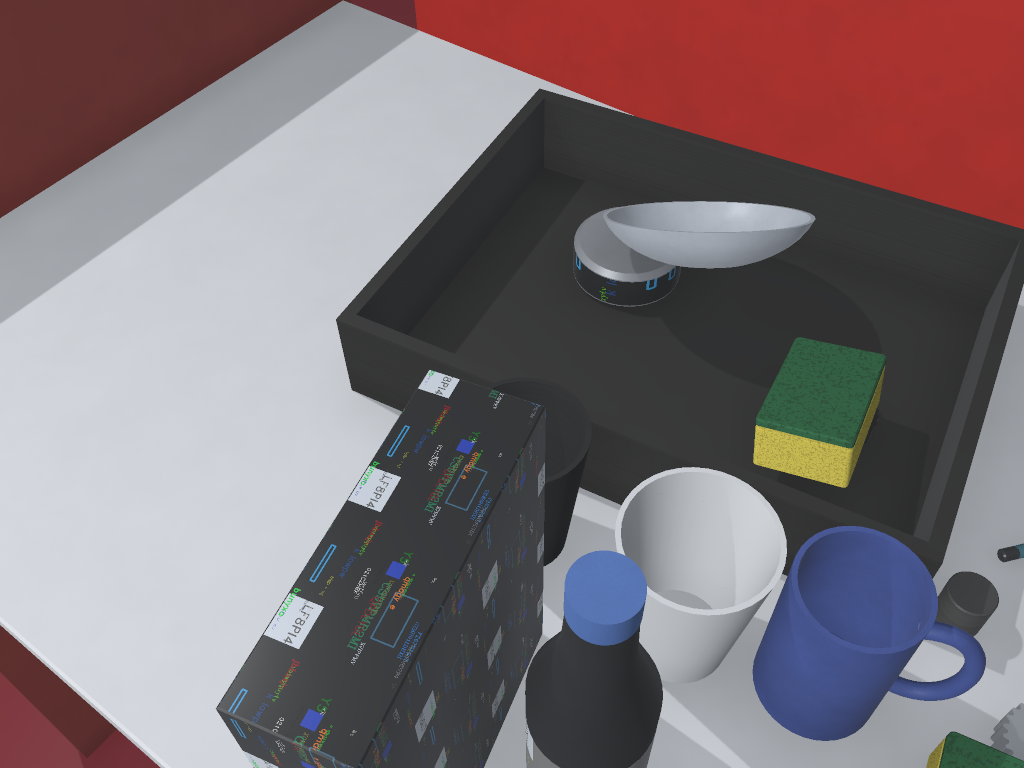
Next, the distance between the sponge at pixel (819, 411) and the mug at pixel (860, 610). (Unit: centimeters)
around 12.4 cm

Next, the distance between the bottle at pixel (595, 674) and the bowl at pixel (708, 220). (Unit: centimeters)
around 47.2 cm

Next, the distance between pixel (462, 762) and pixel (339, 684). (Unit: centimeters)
around 16.4 cm

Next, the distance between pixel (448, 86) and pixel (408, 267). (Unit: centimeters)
around 32.8 cm

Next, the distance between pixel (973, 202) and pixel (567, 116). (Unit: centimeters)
around 40.4 cm

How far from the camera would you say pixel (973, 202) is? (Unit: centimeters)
around 92.6 cm

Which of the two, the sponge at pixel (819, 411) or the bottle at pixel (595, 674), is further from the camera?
the sponge

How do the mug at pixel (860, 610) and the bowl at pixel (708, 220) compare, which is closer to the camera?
the mug

